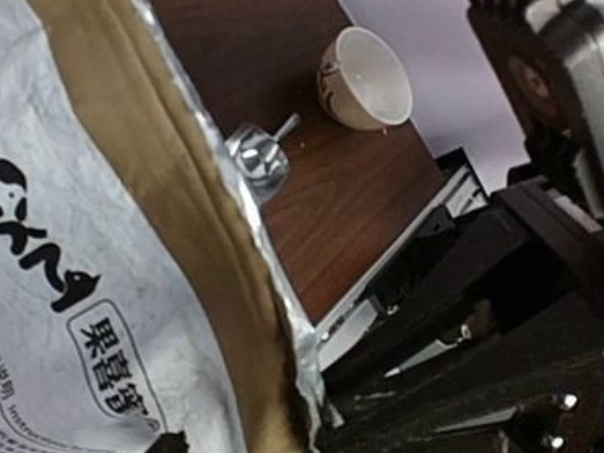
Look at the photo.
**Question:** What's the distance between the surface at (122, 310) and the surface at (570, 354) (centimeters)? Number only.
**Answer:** 10.4

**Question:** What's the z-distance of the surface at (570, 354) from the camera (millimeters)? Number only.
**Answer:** 112

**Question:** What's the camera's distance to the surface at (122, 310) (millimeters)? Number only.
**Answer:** 123

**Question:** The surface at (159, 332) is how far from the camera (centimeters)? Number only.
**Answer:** 12.5

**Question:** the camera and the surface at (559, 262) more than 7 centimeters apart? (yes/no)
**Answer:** Yes

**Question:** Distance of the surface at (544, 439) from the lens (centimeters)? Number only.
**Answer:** 13.4

